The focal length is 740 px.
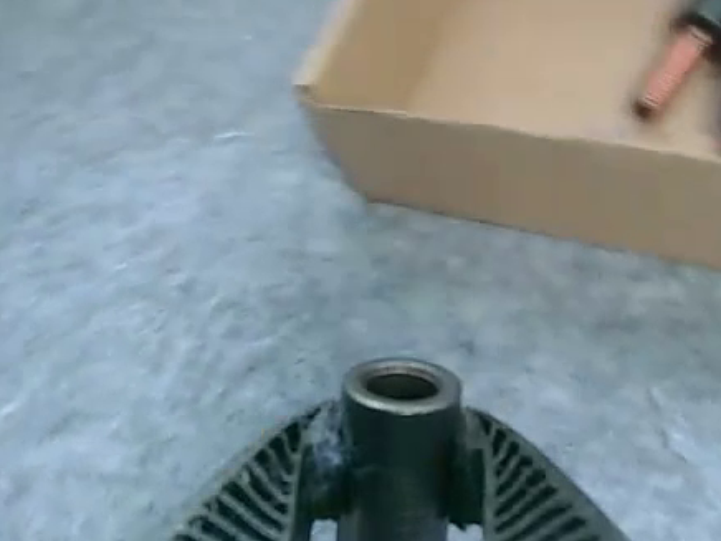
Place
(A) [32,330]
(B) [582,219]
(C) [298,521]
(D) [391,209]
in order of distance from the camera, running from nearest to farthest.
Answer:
(C) [298,521], (B) [582,219], (D) [391,209], (A) [32,330]

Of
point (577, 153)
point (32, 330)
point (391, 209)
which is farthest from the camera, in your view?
point (32, 330)

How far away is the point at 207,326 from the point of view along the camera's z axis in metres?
0.246

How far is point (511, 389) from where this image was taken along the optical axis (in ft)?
0.653

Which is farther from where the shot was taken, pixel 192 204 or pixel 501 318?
pixel 192 204

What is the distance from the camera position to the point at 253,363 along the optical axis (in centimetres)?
23.3

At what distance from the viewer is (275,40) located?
1.019ft

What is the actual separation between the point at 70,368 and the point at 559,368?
16.0 centimetres

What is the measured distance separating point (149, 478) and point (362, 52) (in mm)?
142

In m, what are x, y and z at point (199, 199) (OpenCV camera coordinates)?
(-0.058, -0.026, 0.278)

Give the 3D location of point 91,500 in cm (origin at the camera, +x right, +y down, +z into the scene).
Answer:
(-7.8, 6.8, 22.8)

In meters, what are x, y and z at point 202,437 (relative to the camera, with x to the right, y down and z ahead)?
(-0.046, 0.049, 0.226)

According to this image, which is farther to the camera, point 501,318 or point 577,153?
point 501,318

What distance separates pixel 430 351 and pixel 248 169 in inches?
4.19

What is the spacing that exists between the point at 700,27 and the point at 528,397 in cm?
12.5

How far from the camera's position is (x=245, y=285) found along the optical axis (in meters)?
0.250

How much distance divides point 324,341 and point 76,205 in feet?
0.420

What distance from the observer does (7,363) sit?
0.882 feet

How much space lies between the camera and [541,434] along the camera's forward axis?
0.190 metres

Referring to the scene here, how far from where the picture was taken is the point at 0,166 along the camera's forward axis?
0.328m

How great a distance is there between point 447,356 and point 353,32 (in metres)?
0.099

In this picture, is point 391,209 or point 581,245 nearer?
point 581,245

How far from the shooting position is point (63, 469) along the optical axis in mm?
238
